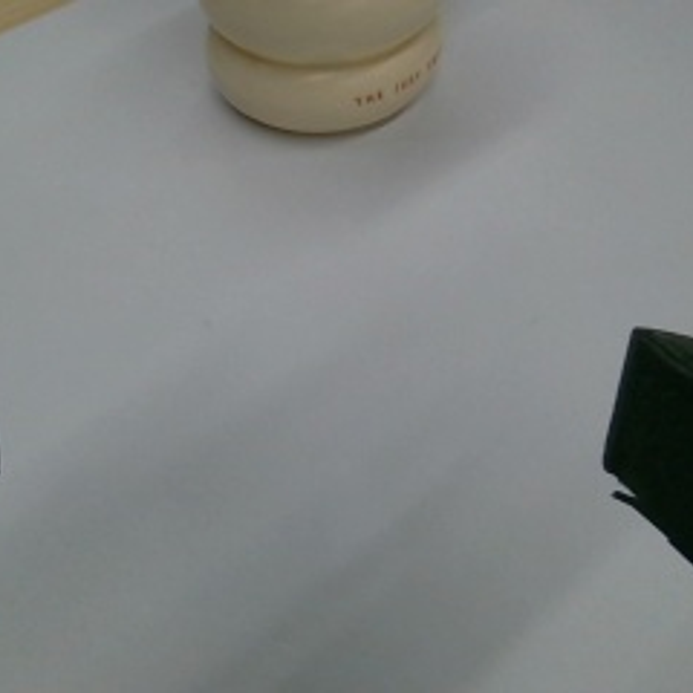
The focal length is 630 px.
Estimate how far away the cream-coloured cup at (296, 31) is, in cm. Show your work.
Actual size: about 7.8 cm
Endpoints: (218, 31), (420, 31)
Size in pixels = 420 - 218 = 202 px
Depth = focal length * actual size / size in pixels = 630 * 7.8 / 202 = 24.3 cm
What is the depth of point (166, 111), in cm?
28.6
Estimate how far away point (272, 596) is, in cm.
17.1
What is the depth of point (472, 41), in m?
0.296
